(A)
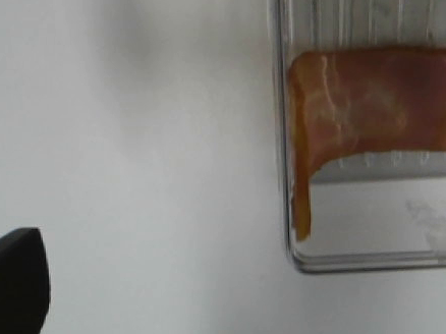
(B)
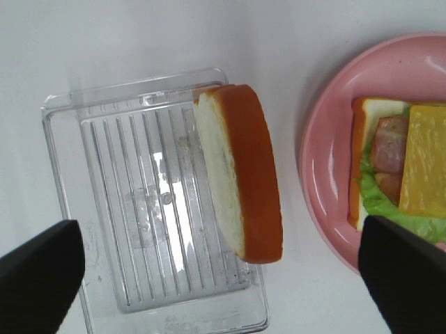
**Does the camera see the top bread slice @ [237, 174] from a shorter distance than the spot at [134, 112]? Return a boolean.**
true

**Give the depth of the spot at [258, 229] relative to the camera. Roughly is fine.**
16 centimeters

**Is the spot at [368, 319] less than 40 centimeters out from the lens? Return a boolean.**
true

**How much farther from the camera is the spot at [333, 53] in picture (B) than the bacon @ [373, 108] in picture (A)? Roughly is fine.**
10 centimeters

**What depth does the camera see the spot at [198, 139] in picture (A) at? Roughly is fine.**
21 centimeters

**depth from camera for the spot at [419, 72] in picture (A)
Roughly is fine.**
19 centimeters

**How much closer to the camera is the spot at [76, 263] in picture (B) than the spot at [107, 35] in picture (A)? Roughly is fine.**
8 centimeters

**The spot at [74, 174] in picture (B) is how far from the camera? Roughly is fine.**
29 centimeters

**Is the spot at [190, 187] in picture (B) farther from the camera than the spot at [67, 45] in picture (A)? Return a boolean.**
true

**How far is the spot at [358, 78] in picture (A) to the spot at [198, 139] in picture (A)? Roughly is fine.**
7 centimeters

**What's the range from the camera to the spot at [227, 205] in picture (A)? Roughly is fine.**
22 centimeters

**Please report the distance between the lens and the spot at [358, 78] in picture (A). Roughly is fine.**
19 centimeters

